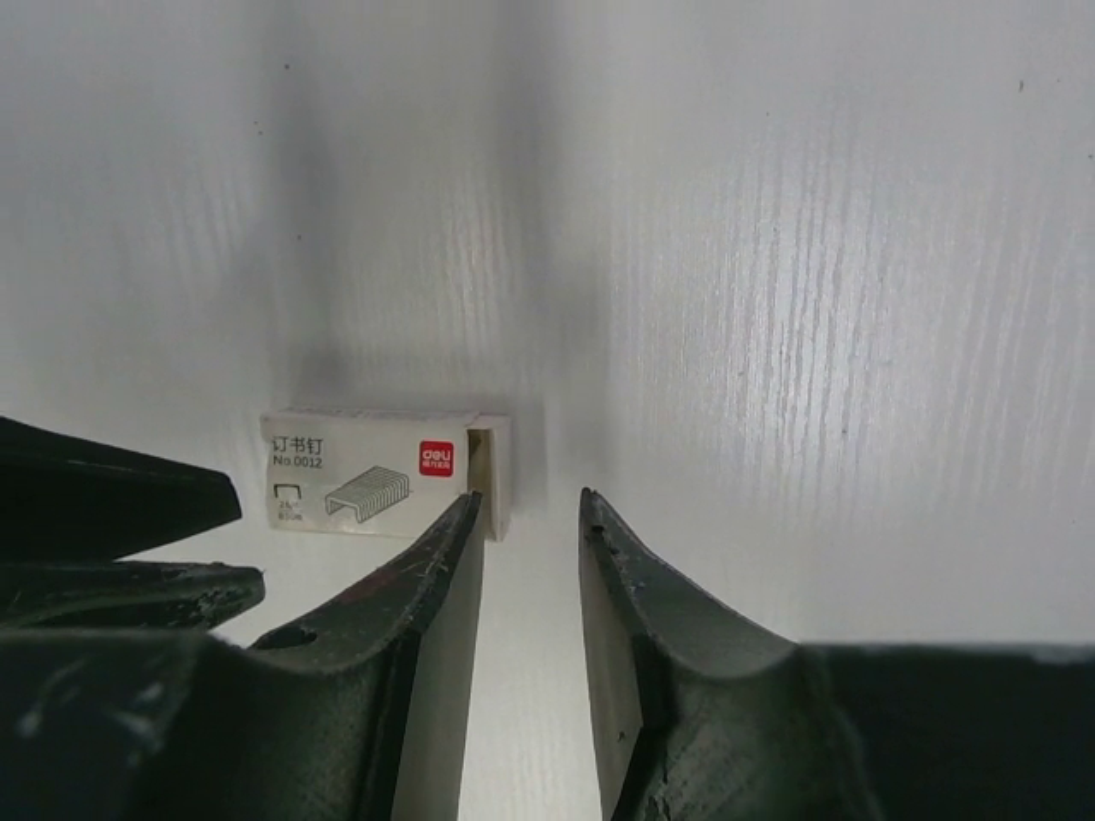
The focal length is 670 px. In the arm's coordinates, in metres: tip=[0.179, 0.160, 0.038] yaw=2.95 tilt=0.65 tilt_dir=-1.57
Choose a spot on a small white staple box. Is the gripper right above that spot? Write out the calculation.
Small white staple box: pixel (348, 471)
Where the gripper would land: (548, 467)
Gap right in the image ≈ -0.048 m
Gap up in the image ≈ 0.002 m
Image right, in the arm's axes = (cos(yaw), sin(yaw)) = (cos(2.95), sin(2.95)) = (-0.982, 0.190)
Image up, in the arm's axes = (-sin(yaw), cos(yaw)) = (-0.190, -0.982)
Move = gap right × image right + gap up × image up = -0.048 × (-0.982, 0.190) + 0.002 × (-0.190, -0.982) = (0.047, -0.011) m
Goal = tip + move = (0.179, 0.160) + (0.047, -0.011) = (0.226, 0.149) m
Length of the move = √(0.047² + (-0.011)²) = 0.048 m
Lined up (within 0.02 m)? 0.048 ≥ 0.02, so no
